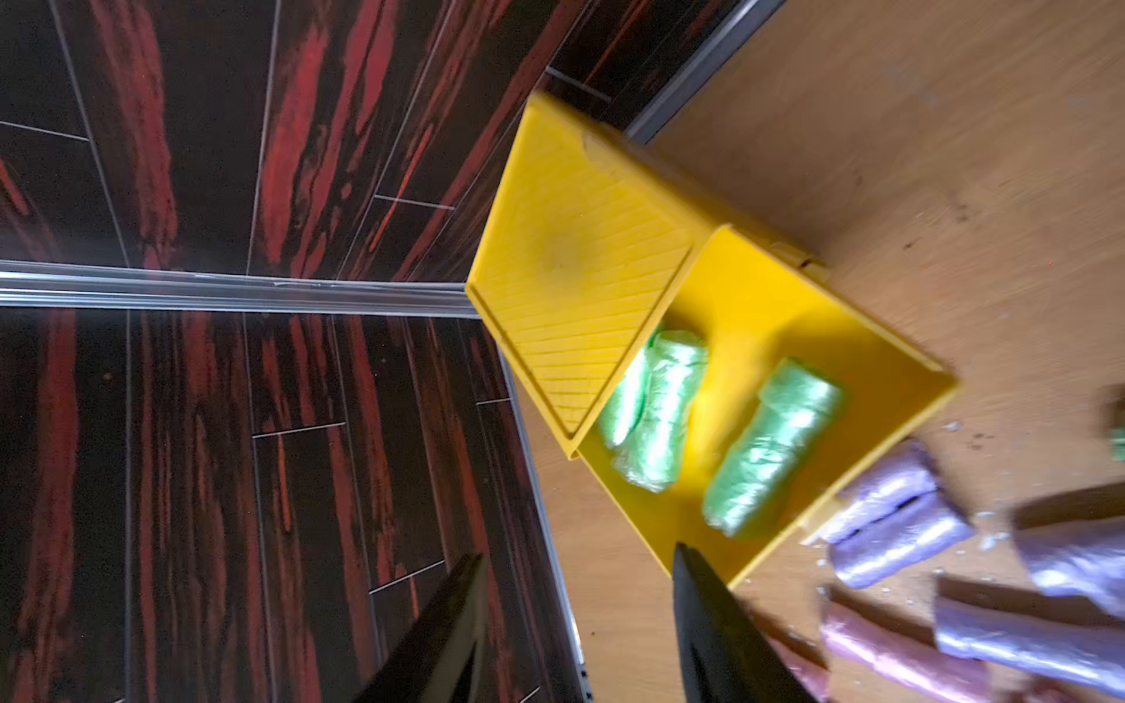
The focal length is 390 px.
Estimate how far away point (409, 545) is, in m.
0.592
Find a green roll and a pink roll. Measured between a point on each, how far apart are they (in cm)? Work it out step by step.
Green roll: at (798, 396), depth ~ 21.7 cm
Pink roll: at (951, 679), depth ~ 28.9 cm
Gap across the image ~ 25.5 cm
Depth gap = 28.9 - 21.7 = 7.2 cm
Distance = sqrt(gap across the image**2 + depth gap**2) = sqrt(25.5**2 + 7.2**2) = 26.5 cm
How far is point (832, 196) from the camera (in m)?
0.358
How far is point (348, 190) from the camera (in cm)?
46.1
